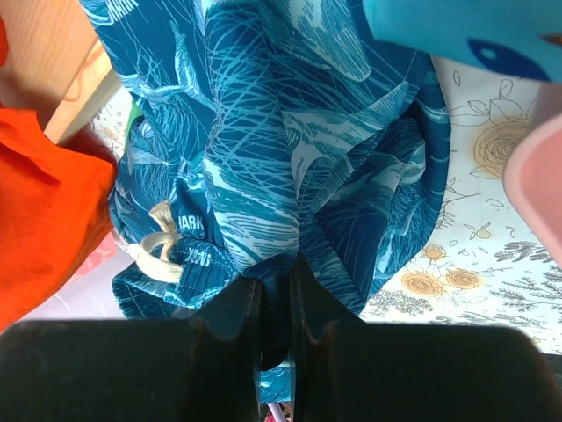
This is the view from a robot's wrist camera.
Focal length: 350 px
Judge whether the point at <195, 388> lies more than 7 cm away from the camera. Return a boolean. false
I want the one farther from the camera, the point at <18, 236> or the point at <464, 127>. It would be the point at <18, 236>.
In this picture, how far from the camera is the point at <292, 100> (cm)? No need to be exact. Approximately 14 cm.
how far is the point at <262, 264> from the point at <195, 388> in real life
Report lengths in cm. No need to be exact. ~8 cm
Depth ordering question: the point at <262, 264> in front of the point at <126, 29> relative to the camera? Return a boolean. true
